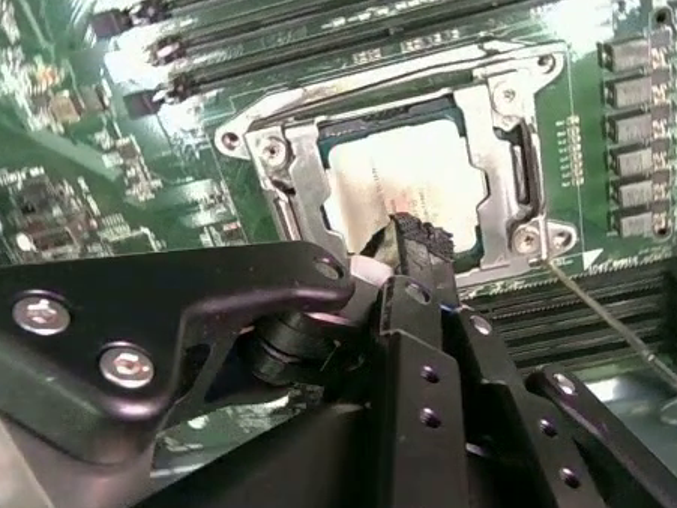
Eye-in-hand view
The distance from the camera to the cpu @ (x=395, y=176) is one hundred seventy-seven millimetres.
The distance from the camera to the spot at (x=592, y=352) is two hundred nine millimetres.
The distance from the camera to the cover @ (x=485, y=154) is one hundred seventy-three millimetres.
